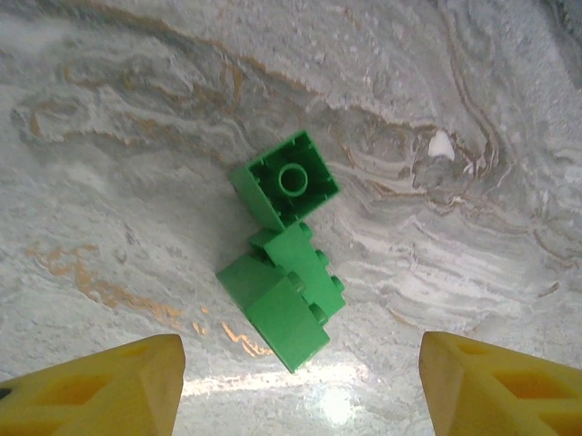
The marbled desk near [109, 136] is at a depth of 161 mm.
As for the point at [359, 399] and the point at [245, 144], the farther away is the point at [359, 399].
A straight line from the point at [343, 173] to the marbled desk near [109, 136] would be 120 mm long.
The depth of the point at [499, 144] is 246 mm.
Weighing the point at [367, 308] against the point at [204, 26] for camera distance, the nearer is the point at [204, 26].
